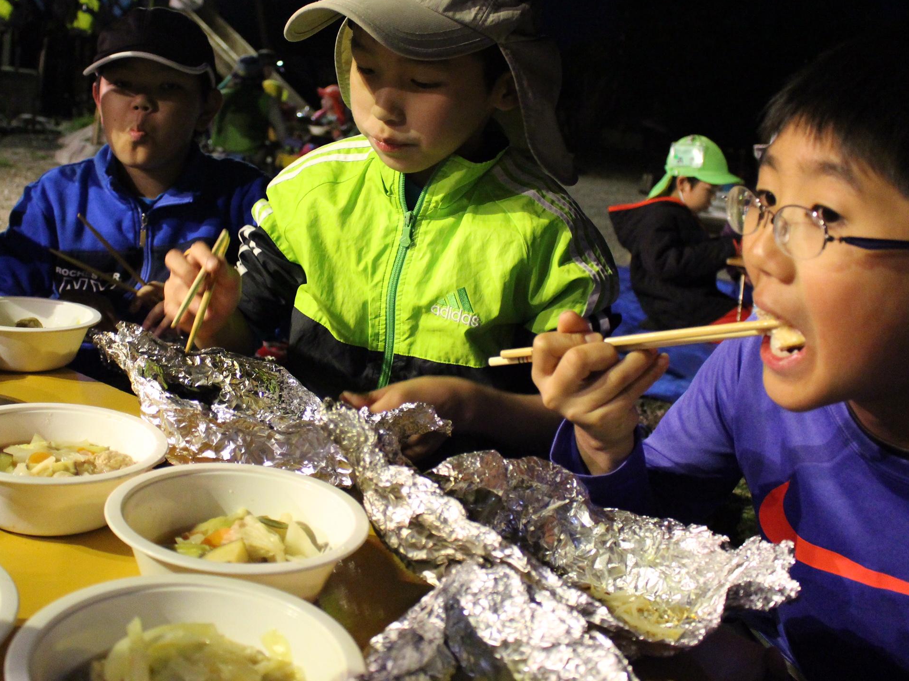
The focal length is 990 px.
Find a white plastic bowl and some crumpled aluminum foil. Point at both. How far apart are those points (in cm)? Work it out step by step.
White plastic bowl: pixel (224, 496), depth ~ 56.2 cm
Crumpled aluminum foil: pixel (619, 546), depth ~ 55.8 cm
Difference in the image plane ~ 22.5 cm
Depth difference = 56.2 - 55.8 = 0.4 cm
Straight-line distance = sqrt(difference in the image plane**2 + depth difference**2) = sqrt(22.5**2 + 0.4**2) = 22.5 cm
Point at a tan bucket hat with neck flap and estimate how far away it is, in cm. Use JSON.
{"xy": [453, 19], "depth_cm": 80.0}
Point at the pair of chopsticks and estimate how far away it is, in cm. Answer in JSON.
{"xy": [658, 340], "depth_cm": 58.0}
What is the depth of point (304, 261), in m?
0.942
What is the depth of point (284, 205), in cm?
95.6
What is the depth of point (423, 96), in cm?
81.5
